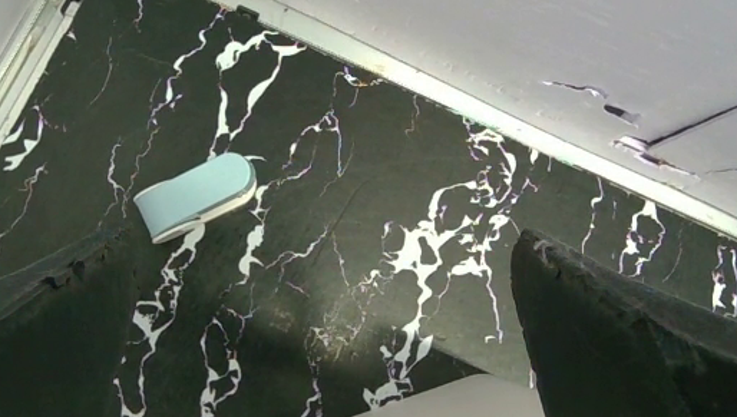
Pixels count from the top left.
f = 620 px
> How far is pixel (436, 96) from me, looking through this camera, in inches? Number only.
15.4
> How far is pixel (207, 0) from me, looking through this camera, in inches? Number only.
15.0
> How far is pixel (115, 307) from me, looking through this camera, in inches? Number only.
5.0
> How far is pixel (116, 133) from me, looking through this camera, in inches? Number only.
13.6
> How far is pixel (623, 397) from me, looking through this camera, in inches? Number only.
4.0
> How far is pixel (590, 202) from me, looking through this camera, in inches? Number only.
15.7
